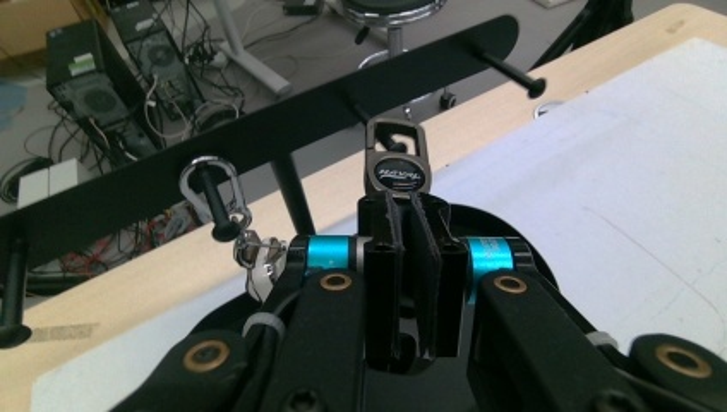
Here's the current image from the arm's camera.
Q: Guess how far the point at (700, 339) is from the lens. Measure in cm.
A: 25.9 cm
Q: distance from camera to the black hanging rack @ (283, 139)? Measure in cm.
A: 15.5 cm
Q: Now determine: the point at (138, 67) or the silver carabiner @ (213, 182), which is farther from the camera?
A: the point at (138, 67)
Q: How far back from the lens is the point at (645, 139)? Measure in cm.
A: 37.4 cm
Q: What distance is the point at (244, 297) from the camera at? Measure in cm.
A: 27.4 cm
Q: Which would the camera see as farther away: the point at (573, 38) or the point at (570, 131)?
A: the point at (573, 38)
